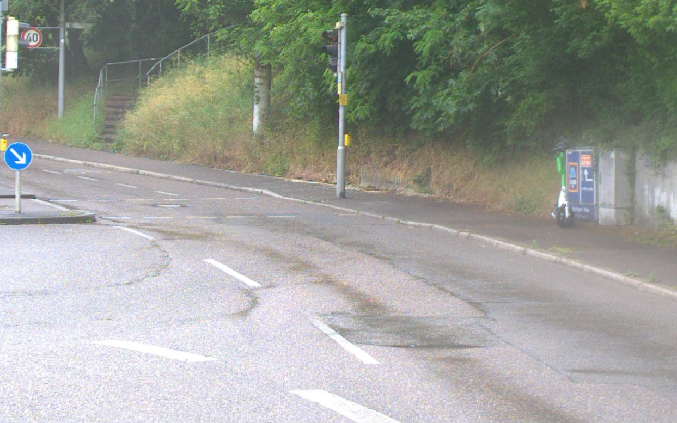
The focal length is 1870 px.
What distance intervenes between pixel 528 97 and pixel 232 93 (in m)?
14.4

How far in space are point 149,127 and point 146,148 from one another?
0.99 m

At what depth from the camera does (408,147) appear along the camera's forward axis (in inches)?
1439

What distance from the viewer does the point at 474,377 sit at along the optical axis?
40.9 ft

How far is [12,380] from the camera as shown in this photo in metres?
12.0

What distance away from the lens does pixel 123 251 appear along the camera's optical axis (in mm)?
22544

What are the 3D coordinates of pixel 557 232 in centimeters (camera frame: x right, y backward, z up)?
(301, -2566, -29)

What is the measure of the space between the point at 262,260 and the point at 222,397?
33.9 feet

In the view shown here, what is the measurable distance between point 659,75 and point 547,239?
284cm

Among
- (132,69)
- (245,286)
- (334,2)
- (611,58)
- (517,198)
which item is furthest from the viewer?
(132,69)

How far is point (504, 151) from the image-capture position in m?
33.0

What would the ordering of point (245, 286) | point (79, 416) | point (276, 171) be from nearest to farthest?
point (79, 416), point (245, 286), point (276, 171)

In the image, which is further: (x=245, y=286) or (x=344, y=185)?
(x=344, y=185)

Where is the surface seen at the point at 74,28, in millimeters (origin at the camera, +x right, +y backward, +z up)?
(-7733, -54507, 5333)

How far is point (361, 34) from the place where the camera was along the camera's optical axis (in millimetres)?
33578

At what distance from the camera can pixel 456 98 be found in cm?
3284

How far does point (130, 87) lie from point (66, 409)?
4313 centimetres

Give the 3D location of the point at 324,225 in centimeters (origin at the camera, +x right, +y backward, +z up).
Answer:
(-21, -2861, -21)

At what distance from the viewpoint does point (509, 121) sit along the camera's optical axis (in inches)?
1282

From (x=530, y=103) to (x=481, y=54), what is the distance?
1.65 meters

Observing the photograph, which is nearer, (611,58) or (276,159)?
(611,58)

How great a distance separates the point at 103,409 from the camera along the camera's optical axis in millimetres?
10760

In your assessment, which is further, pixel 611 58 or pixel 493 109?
pixel 493 109
